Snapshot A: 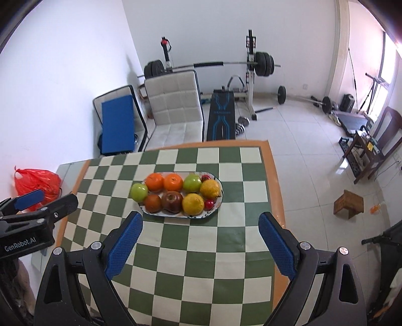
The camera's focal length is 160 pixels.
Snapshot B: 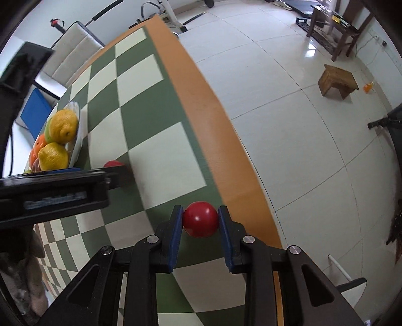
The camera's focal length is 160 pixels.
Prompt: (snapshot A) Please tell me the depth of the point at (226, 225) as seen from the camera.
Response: Depth: 0.42 m.

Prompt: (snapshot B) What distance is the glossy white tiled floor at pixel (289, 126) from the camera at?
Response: It's 0.80 m away.

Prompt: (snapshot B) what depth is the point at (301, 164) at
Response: Approximately 0.76 m.

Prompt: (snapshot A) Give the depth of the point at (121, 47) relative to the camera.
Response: Maybe 1.22 m.

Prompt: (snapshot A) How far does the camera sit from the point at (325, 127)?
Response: Depth: 1.59 m.

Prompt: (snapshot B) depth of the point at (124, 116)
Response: It's roughly 0.19 m from the lens.

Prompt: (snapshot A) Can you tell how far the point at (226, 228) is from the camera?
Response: Around 0.42 m.

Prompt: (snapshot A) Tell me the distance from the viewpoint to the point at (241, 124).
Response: 1.58 m or so.

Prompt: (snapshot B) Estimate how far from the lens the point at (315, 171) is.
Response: Its depth is about 0.73 m.

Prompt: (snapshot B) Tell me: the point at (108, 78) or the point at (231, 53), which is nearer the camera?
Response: Looks like the point at (108, 78).

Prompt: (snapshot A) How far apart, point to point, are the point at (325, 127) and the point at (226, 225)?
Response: It's about 2.19 m.

